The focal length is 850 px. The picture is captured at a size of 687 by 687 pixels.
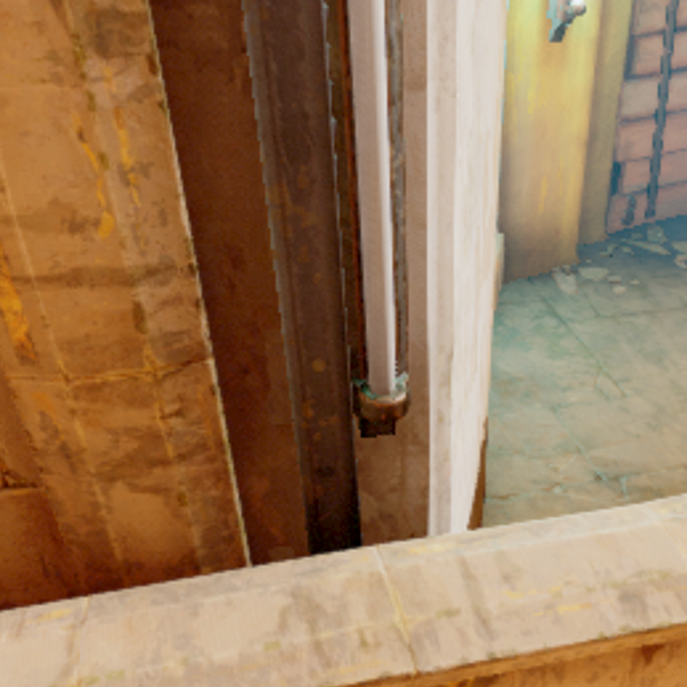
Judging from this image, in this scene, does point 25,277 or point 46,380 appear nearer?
point 25,277

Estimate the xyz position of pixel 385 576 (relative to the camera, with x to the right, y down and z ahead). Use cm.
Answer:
(8, 46, 159)

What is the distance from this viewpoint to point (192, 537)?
1.69 meters

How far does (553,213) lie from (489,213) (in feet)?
9.75

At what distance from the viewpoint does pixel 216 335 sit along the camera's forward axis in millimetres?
1908

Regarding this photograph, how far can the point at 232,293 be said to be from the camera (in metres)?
1.87

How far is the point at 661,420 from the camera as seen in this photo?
403 cm

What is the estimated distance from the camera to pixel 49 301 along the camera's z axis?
144 cm

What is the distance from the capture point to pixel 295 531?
219cm

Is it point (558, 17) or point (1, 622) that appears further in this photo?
point (558, 17)

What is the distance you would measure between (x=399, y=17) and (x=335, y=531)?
999 millimetres

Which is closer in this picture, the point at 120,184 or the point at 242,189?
the point at 120,184

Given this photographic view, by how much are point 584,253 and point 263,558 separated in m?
4.19

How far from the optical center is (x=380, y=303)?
5.46 ft

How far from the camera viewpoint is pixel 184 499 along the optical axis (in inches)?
64.9

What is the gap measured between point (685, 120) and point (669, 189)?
454 millimetres

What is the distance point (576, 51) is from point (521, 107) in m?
0.44

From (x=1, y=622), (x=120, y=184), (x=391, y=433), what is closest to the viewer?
(x=120, y=184)

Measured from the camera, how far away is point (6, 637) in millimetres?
1551

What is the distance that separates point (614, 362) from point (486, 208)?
2.34 m

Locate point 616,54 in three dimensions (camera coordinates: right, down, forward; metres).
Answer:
(1.68, -1.71, 5.39)

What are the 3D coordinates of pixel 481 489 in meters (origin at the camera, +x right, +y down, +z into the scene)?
(0.54, 0.58, 3.21)

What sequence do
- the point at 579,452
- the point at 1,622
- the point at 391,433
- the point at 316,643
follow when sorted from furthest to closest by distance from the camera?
the point at 579,452, the point at 391,433, the point at 1,622, the point at 316,643
